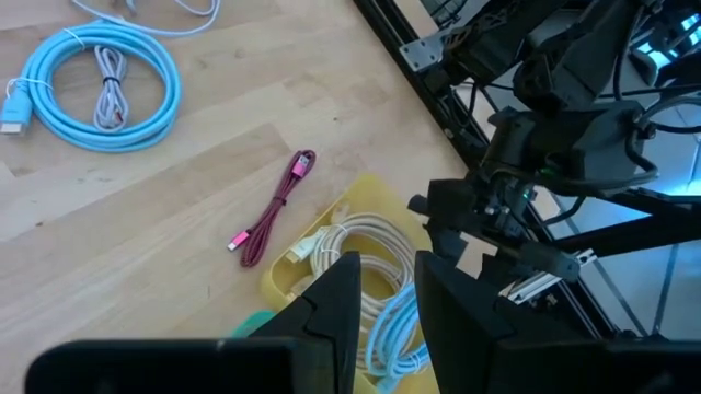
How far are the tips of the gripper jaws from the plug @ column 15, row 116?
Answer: About 38 centimetres.
